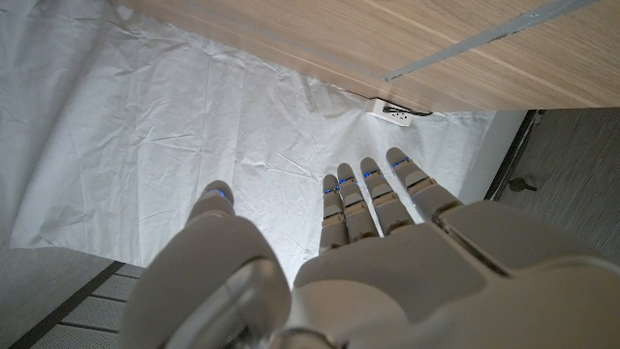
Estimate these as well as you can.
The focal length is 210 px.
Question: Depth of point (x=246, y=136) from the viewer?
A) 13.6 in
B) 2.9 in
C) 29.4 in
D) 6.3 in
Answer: C

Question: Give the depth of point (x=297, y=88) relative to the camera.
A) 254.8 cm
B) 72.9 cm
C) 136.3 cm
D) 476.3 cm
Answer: B

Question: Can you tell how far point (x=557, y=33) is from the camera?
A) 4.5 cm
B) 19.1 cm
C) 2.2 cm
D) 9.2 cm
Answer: B

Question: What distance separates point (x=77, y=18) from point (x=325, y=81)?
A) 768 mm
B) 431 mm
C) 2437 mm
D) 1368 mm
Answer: A

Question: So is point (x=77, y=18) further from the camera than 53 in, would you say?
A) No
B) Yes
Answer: A

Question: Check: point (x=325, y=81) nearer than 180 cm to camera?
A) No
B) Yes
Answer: B

